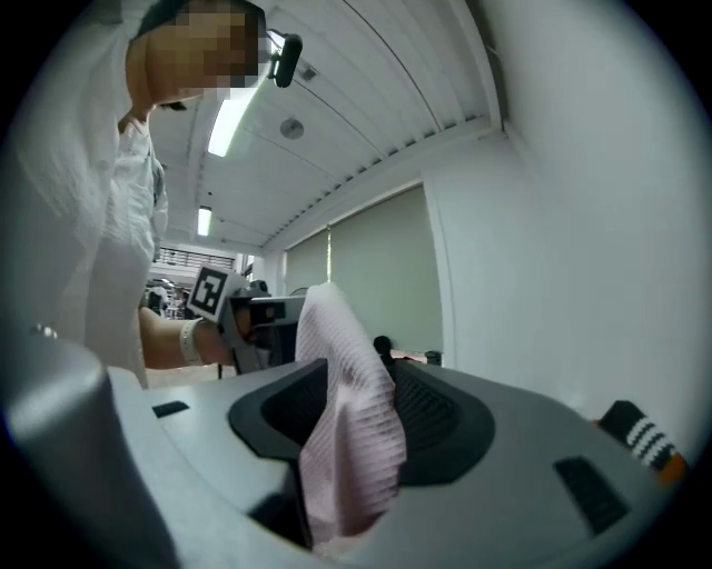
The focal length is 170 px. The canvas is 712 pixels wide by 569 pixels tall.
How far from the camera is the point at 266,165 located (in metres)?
1.650

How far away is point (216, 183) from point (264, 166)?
2.768 ft

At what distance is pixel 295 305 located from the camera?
0.194 meters

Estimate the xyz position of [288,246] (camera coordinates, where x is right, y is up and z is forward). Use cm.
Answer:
(-157.4, 77.5, 359.4)

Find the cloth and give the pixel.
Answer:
(345,367)

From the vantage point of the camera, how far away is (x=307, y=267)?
3.065 m

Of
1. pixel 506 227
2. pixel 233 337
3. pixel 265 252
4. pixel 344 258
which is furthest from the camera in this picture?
pixel 265 252

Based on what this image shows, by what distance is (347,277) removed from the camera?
92.09 inches

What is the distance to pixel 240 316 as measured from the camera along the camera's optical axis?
0.582ft

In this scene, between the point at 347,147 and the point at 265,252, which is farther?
the point at 265,252

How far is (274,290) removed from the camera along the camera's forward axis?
3658mm

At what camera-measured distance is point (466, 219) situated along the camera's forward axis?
3.993 feet

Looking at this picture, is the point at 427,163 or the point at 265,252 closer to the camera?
the point at 427,163

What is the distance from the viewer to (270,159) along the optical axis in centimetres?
157.9

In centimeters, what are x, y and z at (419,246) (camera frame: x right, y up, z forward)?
(64.2, 35.8, 167.6)

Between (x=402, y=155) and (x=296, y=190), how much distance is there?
5.040 feet

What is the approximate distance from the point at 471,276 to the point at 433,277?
16.13 inches

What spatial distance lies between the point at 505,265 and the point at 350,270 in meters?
1.762
